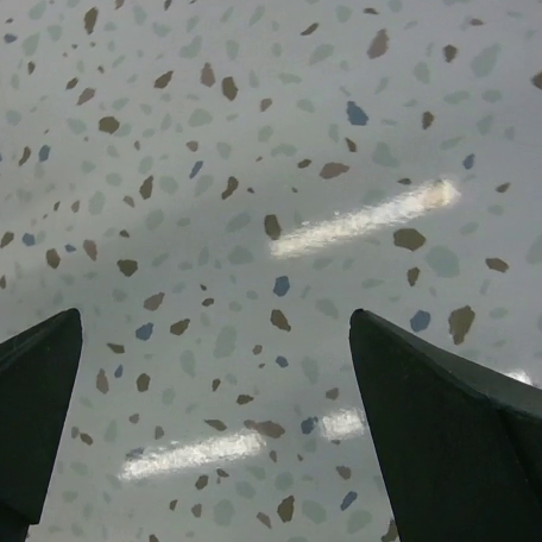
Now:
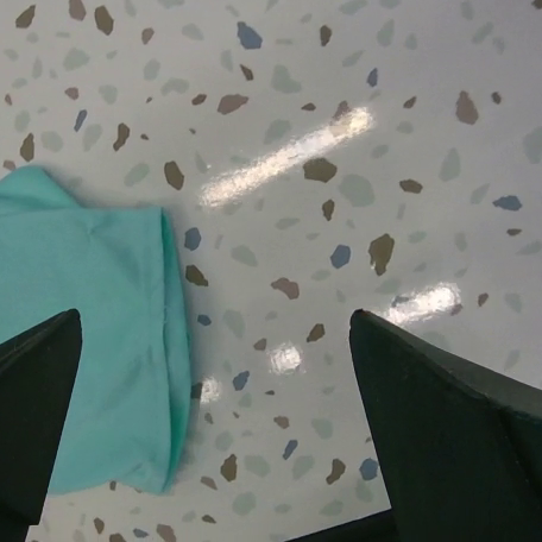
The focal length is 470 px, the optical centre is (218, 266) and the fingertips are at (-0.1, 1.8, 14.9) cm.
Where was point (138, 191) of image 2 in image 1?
[238, 237]
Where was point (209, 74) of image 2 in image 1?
[316, 142]
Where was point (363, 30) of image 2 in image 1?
[463, 119]
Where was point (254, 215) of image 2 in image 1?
[342, 272]
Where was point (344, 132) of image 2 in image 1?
[436, 207]
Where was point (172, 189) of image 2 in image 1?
[269, 239]
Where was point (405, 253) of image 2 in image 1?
[485, 327]
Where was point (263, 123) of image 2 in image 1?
[360, 190]
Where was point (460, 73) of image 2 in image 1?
out of view
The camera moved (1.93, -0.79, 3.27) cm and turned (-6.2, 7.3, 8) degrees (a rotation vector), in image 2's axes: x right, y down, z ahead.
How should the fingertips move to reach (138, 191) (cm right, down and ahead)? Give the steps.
Same point in image 1: (238, 237)
Lens distortion: small
Without the rotation = (238, 237) rotated by (6.2, -7.3, -8) degrees = (170, 187)
Shift in x = 170 - 138 = 32 px
Pixels from centre = 170 - 218 = -48 px
Depth = (focal length * move right - pixels from centre * move ahead) / shift = (470 * 1.93 - (-48) * 3.27) / 32 = (907.1 - (-156.96)) / 32 = 1064.06 / 32 = 33.3 cm
Right of the camera = (x - centre x) * depth / focal length = (138 - 218) * 33.3 / 470 = -5.7 cm
Down from the camera = (y - centre y) * depth / focal length = (191 - 266) * 33.3 / 470 = -5.3 cm
From the fingertips = (right, down, depth) - fingertips = (-5.7, -5.3, 33.3) - (-0.1, 1.8, 14.9) = (-5.6, -7.1, 18.4) cm
Would closing now pinch that exact spot? no
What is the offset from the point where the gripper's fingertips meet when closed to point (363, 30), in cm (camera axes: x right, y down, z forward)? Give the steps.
Same point in image 1: (463, 119)
Lens distortion: small, but the shift is too small to rely on once the turn is undone
Estimated depth: about 29.1 cm
Right of the camera: about 9.1 cm
Down from the camera: about -14.8 cm
From the fingertips = (right, down, depth) - fingertips = (9.1, -14.8, 29.1) - (-0.1, 1.8, 14.9) = (9.2, -16.6, 14.2) cm
Would closing now pinch that exact spot? no
